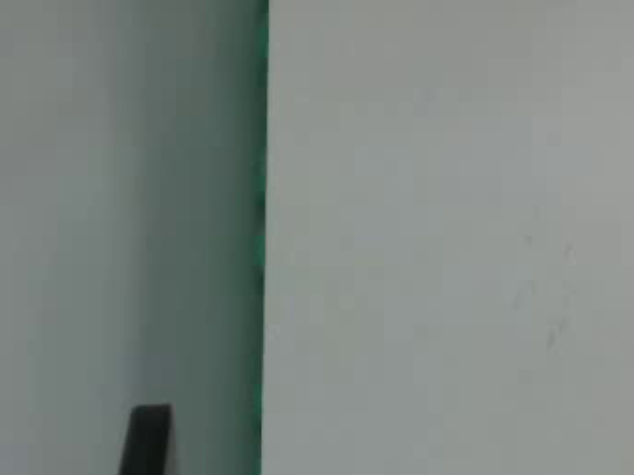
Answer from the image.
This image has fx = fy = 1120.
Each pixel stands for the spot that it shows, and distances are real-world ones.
The straight-line distance between the point at 95,216 and the point at 336,321 is 0.155 m.
When the point at 610,17 and the point at 291,4 are compared by distance to the camera, the closer is the point at 610,17.
The distance from the camera to the point at 95,216 is 0.540 m.
